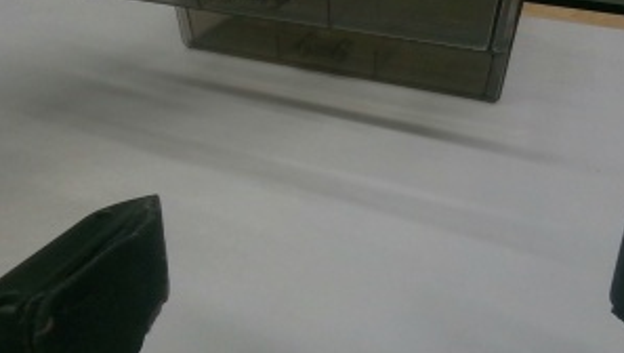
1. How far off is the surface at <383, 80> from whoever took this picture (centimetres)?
30.4cm
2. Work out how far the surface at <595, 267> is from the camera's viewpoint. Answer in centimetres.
18.1cm
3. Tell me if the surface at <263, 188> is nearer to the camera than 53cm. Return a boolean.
true
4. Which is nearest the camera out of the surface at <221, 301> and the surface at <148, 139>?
the surface at <221, 301>
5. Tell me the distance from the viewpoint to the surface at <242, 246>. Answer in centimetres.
19.9cm
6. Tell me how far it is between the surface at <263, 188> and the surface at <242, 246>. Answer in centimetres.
3.9cm
